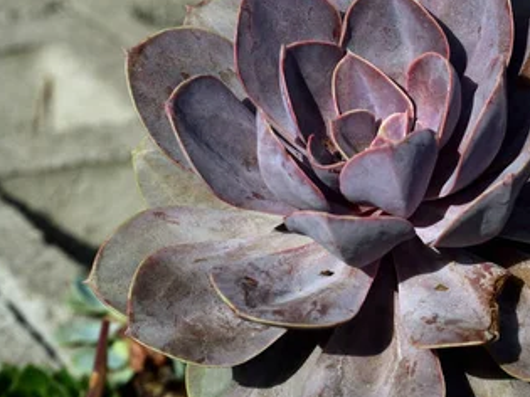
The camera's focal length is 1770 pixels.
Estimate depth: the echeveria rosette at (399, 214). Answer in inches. roughly 19.0 in
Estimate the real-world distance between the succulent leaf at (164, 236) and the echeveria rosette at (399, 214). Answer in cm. roughly 7.3 cm
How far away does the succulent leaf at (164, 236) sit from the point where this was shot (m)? roughly 0.509 m
